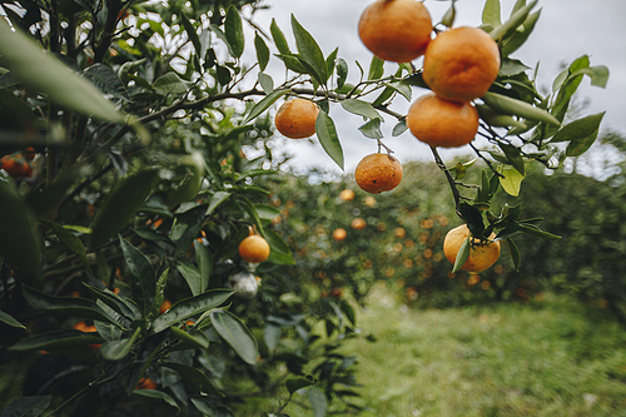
So how far away from us is the out-of-focus leaf seen at (190, 308) in this picture, in centimeters?
Answer: 41.2 cm.
Find the real distance, not the image one, between the ripe orange fruit seen at (461, 64) and the glossy dark green leaf seen at (56, 341). In centimeters, please.
Answer: 42.3 cm.
Looking at this photo, what's the depth of the glossy dark green leaf seen at (56, 341), in centimeters?
Answer: 35.3 cm.
I want to know how far the ripe orange fruit seen at (461, 64) is from the camera. In centimeters, please.
Answer: 28.9 cm.
